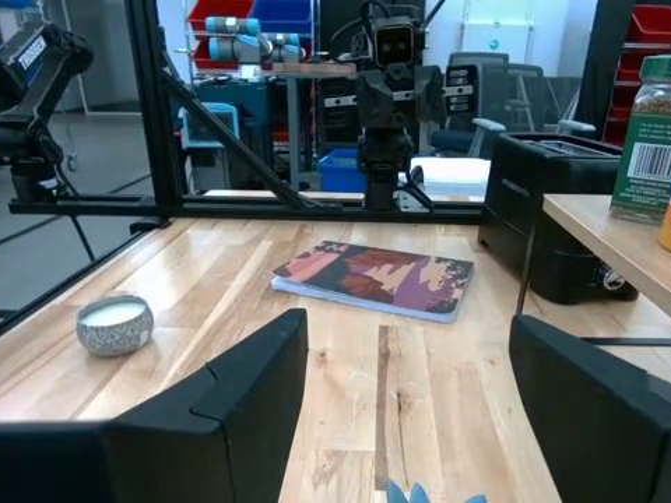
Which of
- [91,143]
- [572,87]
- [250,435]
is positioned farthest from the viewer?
[91,143]

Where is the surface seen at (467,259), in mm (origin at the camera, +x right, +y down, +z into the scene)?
(183, 11, 611)

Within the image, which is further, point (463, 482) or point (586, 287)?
point (586, 287)

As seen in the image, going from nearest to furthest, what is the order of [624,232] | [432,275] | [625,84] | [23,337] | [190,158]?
[624,232] → [23,337] → [432,275] → [190,158] → [625,84]

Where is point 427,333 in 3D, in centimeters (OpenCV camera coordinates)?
(9.2, 8.2, 44.4)

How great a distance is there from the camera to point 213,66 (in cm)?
261.5

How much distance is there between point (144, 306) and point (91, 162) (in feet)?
14.456

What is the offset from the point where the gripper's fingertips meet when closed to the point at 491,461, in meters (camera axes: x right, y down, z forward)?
(0.086, 0.122, 0.187)

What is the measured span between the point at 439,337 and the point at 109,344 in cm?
30.0

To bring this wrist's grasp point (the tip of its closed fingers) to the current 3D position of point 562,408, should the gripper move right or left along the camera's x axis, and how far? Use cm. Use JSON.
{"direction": "right", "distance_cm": 2.3}

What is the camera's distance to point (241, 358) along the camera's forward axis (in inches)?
3.10

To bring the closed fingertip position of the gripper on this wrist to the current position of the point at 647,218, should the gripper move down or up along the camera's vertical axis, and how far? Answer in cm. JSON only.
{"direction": "up", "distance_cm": 4.2}

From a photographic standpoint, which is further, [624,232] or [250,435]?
[624,232]

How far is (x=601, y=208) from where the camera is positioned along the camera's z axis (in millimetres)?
328

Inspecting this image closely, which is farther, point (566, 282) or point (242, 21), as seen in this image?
point (242, 21)

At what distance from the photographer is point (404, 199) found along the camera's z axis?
78.9 centimetres

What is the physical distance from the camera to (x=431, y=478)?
28.6 cm

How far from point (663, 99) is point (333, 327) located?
330mm

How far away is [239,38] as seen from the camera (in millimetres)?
2437

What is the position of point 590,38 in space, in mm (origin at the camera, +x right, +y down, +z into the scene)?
(2289, -1912, 3873)

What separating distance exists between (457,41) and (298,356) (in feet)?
15.718

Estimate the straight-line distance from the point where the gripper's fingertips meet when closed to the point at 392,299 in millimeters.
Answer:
392

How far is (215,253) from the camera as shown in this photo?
0.643 meters

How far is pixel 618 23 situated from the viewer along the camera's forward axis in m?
3.625

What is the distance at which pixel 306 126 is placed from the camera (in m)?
2.763

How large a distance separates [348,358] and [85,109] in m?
6.033

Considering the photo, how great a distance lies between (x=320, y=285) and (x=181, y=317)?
152mm
